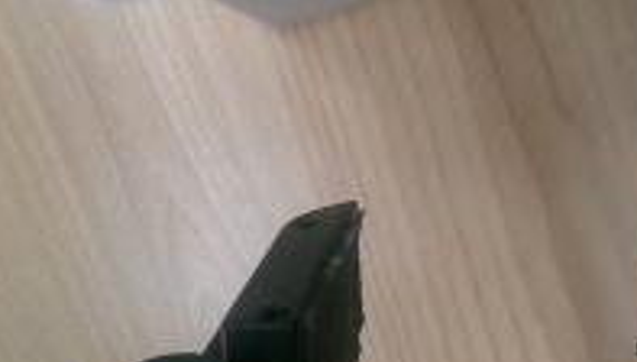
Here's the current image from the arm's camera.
Is the camera more than 520 millimeters away from pixel column 75, row 256?
A) No
B) Yes
-> A)
How much distance separates the camera from pixel column 318, row 302?
A) 83 millimeters
B) 42 millimeters
C) 10 millimeters
D) 21 millimeters
-> A)
How far from the camera would you say pixel column 337, row 82 is?
A) 401 millimeters
B) 227 millimeters
-> B)
Could you estimate how far pixel column 557, row 147 is from the camera?
A) 449 millimeters
B) 217 millimeters
-> B)
Under 100 millimeters from the camera, pixel column 496, row 185?
A) Yes
B) No
-> B)
Report the point-to-point distance between pixel column 476, row 11 and pixel column 557, row 147.
A) 50 millimeters
B) 29 millimeters
-> A)
If I'm looking through this camera, how far away is pixel column 121, row 88?
A) 238 millimeters
B) 129 millimeters
-> A)
